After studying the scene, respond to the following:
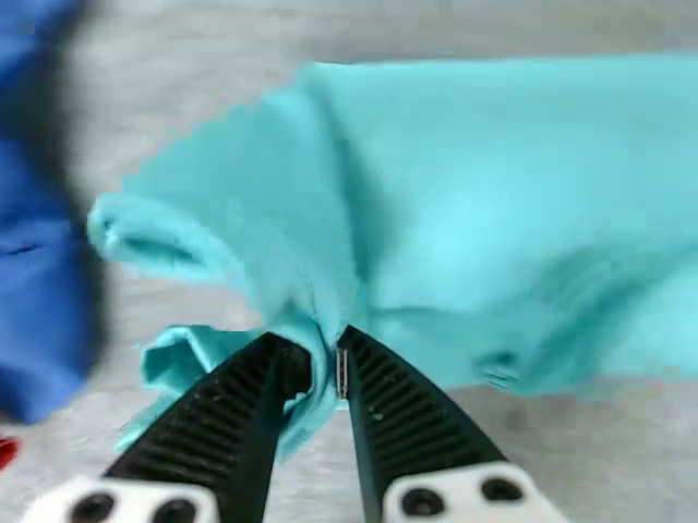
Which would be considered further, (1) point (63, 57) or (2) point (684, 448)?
(2) point (684, 448)

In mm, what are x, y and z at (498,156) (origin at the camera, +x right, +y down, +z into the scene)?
(62, -37, 187)

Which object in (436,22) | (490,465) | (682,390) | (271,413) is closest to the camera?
(490,465)

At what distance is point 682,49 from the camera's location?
18.2 centimetres

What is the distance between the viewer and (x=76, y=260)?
0.682 ft

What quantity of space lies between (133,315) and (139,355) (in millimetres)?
21

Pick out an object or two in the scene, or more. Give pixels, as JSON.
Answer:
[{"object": "teal shirt", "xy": [491, 208]}]

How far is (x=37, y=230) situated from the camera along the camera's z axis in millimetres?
197

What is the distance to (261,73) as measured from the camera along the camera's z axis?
18.3 cm

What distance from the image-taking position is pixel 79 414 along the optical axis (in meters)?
0.238

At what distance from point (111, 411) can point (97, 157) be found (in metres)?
0.121

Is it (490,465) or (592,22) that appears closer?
(490,465)

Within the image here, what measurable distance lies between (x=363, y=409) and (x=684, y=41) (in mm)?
185

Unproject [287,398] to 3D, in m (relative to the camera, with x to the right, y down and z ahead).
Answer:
(-0.012, 0.034, 0.120)

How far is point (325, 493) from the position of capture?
0.254m

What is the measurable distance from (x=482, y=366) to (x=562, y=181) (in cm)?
8.2

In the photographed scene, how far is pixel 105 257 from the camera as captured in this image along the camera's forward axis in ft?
0.686

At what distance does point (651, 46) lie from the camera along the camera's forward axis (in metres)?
0.182
